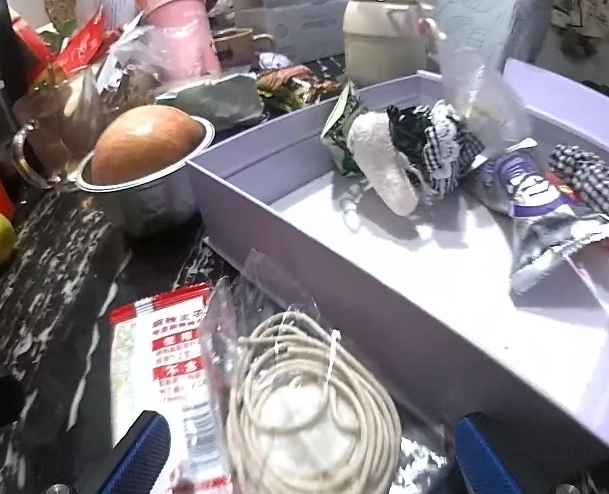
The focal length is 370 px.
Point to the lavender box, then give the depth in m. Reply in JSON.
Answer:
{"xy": [380, 282], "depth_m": 0.113}

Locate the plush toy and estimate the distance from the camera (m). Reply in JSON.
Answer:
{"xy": [383, 168], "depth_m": 0.197}

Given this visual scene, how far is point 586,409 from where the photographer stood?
0.109 meters

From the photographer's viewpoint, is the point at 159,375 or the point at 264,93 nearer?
the point at 159,375

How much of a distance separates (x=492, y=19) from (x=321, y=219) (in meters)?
0.509

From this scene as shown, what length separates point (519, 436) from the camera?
0.299ft

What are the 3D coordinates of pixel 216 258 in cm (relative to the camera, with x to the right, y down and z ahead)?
(-5.3, 0.6, 21.7)

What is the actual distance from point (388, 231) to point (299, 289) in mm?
82

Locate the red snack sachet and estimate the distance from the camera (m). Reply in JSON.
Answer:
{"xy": [177, 377], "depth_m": 0.147}

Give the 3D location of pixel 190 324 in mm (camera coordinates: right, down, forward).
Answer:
(-56, 36, 172)

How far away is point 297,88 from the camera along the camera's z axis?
0.351 meters

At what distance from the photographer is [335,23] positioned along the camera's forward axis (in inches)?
21.70

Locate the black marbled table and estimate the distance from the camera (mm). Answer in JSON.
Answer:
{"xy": [49, 282], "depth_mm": 221}

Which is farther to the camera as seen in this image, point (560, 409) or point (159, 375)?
point (159, 375)

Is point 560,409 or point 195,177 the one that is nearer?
point 560,409

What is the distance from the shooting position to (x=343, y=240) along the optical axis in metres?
0.212

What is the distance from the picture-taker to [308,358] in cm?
13.1

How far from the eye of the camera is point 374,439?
4.32 inches

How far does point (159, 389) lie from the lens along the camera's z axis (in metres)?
0.143

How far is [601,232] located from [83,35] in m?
0.633

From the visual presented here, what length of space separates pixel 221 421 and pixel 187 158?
0.480 feet
